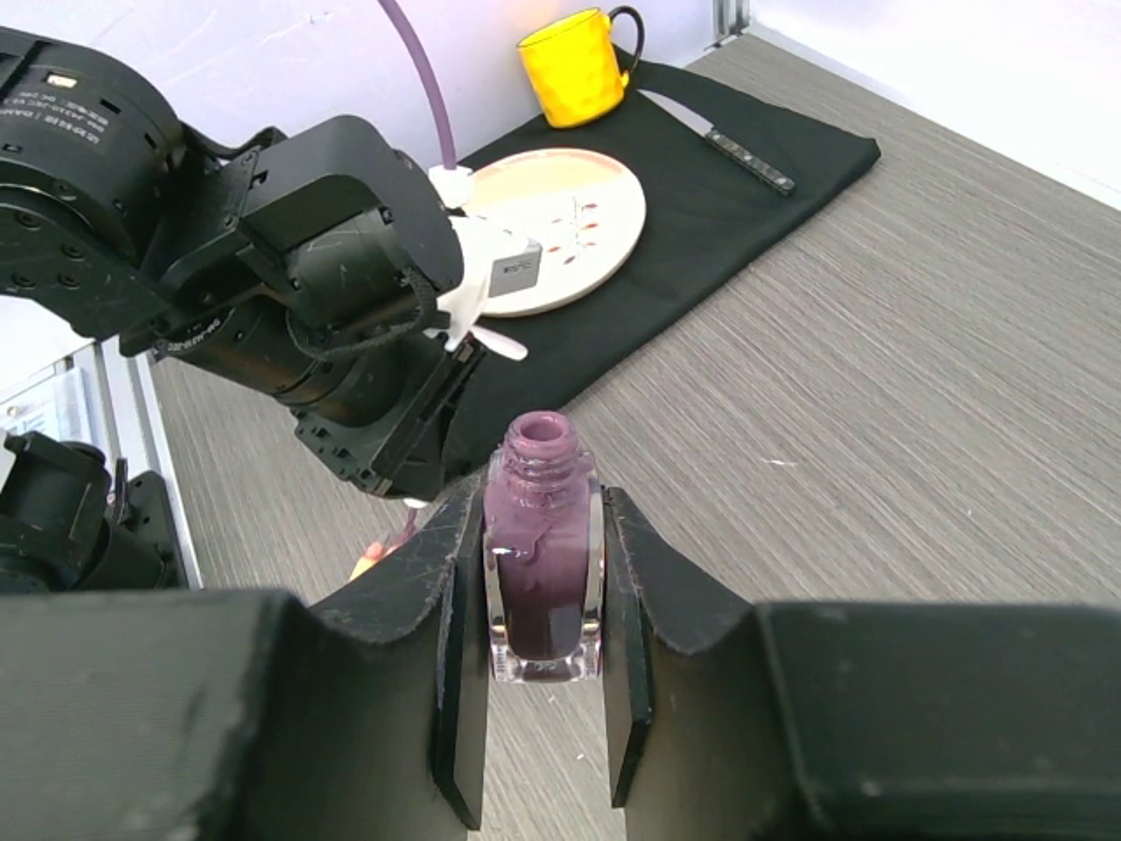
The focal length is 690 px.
From the camera's point of view, which is nearer: the small mauve polish bottle at <543, 500> or the pale plate at <573, 200>?

The small mauve polish bottle.

Does the small mauve polish bottle at <543, 500> fit in 4cm of space side to side? (Y/N)

Y.

Next: overall length of the small mauve polish bottle at <543, 500>. Report lengths in centimetres. A rough figure will do.

5cm.

